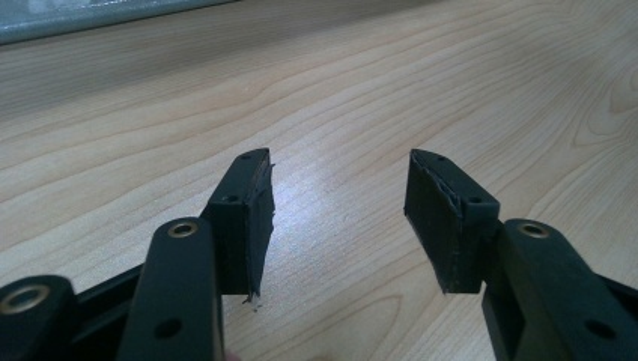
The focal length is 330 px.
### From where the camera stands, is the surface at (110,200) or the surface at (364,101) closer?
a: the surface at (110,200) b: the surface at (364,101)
a

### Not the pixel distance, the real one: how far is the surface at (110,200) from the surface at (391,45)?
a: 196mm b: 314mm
a

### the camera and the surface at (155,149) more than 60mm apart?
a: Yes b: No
a

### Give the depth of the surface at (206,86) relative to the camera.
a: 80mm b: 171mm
b

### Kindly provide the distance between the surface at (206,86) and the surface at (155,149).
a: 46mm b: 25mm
a

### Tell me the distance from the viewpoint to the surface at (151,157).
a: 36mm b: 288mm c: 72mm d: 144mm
d

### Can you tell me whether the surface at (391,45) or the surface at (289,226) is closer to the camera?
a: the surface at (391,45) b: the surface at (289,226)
b

